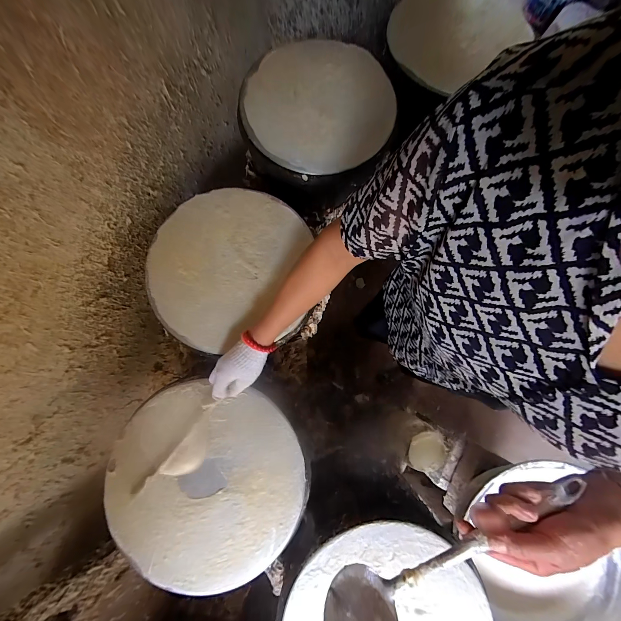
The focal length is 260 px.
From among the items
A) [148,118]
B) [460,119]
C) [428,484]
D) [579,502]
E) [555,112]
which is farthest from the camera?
[428,484]

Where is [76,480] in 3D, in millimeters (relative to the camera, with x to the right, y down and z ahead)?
(-573, 418, 643)

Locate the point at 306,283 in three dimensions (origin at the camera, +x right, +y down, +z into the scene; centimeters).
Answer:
(-0.6, -4.2, 41.7)

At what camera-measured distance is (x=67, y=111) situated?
437mm

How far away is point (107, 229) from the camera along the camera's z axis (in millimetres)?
556

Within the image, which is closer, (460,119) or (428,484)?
(460,119)

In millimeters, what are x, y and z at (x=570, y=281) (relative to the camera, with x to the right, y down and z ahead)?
(180, -20, 182)

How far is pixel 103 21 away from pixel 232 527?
3.104ft

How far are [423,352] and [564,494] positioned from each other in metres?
0.245

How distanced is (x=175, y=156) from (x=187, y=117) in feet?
0.431

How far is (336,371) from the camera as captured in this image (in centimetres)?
136.2

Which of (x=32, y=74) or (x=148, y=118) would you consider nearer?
(x=32, y=74)

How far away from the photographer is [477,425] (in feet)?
4.642

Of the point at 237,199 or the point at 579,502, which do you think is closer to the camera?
the point at 579,502

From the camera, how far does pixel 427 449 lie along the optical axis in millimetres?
945

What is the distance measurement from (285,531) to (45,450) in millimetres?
518

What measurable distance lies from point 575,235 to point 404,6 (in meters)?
0.943

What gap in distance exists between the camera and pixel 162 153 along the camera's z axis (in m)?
0.669

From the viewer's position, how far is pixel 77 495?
656 millimetres

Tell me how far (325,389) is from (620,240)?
1308mm

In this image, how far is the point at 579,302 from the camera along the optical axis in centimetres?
18.4

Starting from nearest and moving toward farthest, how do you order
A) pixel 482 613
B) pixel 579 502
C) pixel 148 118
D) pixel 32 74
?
pixel 579 502 → pixel 32 74 → pixel 482 613 → pixel 148 118

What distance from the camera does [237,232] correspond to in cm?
57.2
